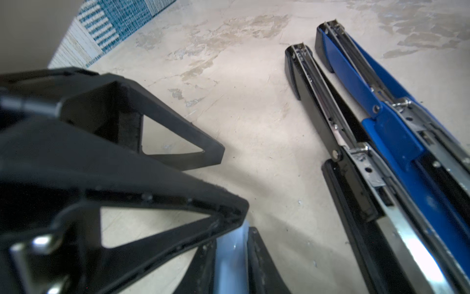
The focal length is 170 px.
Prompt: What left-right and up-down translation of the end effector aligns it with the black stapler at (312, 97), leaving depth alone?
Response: Jog 74 millimetres to the right and 56 millimetres up.

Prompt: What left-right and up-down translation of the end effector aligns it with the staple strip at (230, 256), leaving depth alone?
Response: Jog 0 millimetres to the left and 2 millimetres down.

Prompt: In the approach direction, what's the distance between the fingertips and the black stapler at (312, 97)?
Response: Roughly 88 millimetres ahead of the tips.

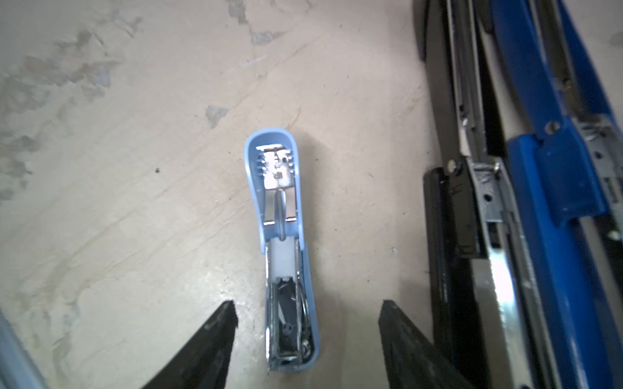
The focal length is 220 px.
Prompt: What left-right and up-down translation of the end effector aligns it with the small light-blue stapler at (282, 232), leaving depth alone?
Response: Jog 12 millimetres to the left and 18 millimetres up.

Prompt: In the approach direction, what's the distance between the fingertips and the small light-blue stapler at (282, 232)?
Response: Roughly 32 millimetres ahead of the tips.

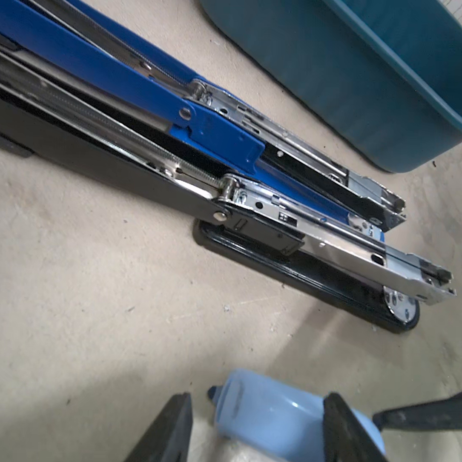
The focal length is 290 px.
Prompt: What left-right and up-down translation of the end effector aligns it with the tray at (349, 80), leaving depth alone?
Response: Jog 65 millimetres to the right and 94 millimetres up.

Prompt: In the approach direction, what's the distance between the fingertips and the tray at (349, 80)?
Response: Roughly 151 millimetres ahead of the tips.

